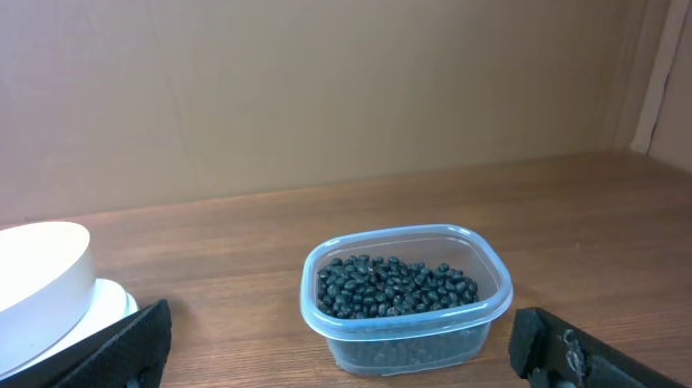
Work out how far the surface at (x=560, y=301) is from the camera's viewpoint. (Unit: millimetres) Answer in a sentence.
The z-distance from the camera to the surface at (x=560, y=301) is 337 millimetres.

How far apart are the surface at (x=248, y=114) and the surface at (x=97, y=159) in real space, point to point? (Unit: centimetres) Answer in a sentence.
The 3D distance between the surface at (x=248, y=114) and the surface at (x=97, y=159) comes to 27 centimetres.

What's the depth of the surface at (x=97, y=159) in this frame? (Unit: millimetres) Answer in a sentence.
The surface at (x=97, y=159) lies at roughly 605 millimetres from the camera.

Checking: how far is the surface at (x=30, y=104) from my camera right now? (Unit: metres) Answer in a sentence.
The camera is separated from the surface at (x=30, y=104) by 0.56 metres.

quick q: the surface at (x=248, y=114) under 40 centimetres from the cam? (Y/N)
N.

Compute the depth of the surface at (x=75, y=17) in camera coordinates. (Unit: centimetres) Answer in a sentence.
The estimated depth of the surface at (x=75, y=17) from the camera is 51 centimetres.

